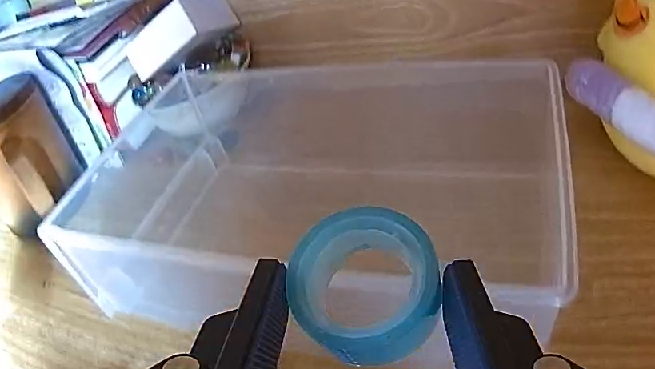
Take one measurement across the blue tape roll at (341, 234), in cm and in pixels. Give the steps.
True span ≈ 4.1 cm
Edge pixels: (364, 206), (364, 365)
Apparent span = 365 − 206 = 159 px
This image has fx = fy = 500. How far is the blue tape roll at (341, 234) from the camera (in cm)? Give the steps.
Distance = focal length × true span / apparent span = 500 × 4.1 / 159 = 12.9 cm
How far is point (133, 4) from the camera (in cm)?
37.5
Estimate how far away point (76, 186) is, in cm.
24.8
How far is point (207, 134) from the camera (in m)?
0.367
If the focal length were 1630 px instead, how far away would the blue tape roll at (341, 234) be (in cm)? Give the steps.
Distance = focal length × true span / apparent span = 1630 × 4.1 / 159 = 42.0 cm
